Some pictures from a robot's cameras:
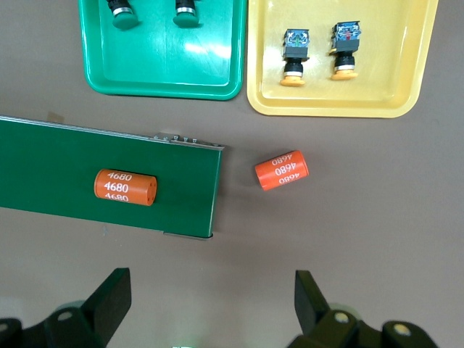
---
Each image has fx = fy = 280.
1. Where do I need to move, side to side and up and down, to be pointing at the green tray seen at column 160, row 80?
left 0.108 metres; up 0.181 metres
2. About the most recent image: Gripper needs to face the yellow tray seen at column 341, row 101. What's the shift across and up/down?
right 0.190 metres; up 0.146 metres
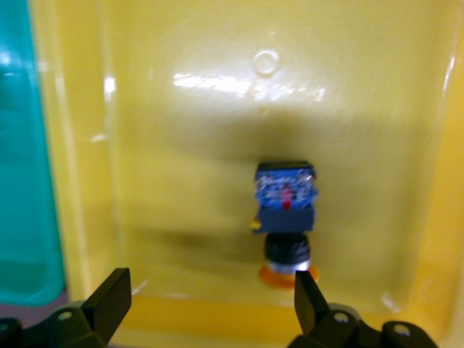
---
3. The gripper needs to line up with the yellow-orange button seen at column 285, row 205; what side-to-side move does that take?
right 0.041 metres
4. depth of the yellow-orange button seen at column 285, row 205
0.165 metres
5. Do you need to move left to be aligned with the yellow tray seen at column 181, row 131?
yes
